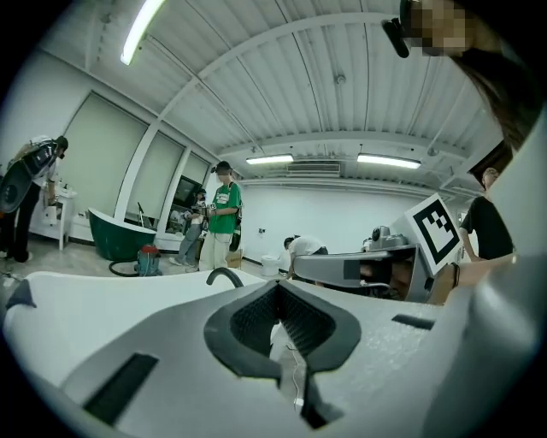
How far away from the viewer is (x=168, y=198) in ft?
8.245

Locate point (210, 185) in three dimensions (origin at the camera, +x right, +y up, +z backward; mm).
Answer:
(-1830, 932, -3425)

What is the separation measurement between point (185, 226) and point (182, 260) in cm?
130.0

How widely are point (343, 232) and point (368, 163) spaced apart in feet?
5.787

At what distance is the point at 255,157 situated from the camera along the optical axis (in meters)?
2.890

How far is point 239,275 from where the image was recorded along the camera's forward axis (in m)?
1.175

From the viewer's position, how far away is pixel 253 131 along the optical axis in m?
2.401

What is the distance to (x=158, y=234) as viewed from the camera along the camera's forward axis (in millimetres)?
2366

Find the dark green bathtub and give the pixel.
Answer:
(120,238)

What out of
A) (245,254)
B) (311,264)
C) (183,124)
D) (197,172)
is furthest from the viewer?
(245,254)

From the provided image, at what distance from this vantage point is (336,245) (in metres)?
3.026

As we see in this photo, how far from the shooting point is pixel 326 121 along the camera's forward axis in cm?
178.8

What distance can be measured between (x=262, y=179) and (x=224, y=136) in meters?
1.642

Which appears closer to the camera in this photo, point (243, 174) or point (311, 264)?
point (311, 264)

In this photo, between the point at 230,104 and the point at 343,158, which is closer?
the point at 230,104

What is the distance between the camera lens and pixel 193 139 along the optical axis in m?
2.517

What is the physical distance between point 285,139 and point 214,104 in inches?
58.38

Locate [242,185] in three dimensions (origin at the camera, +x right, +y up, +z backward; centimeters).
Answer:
(-115.2, 116.2, -446.6)
